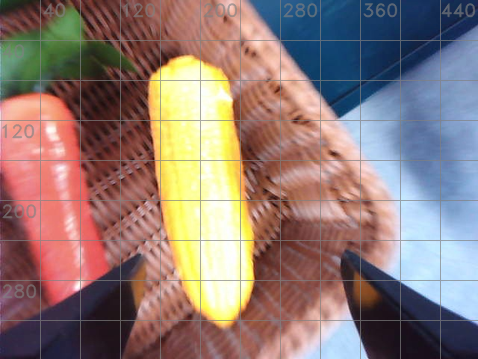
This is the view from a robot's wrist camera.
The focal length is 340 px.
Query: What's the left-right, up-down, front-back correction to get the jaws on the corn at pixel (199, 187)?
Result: Left: 2.3 cm; up: 1.0 cm; forward: 4.7 cm.
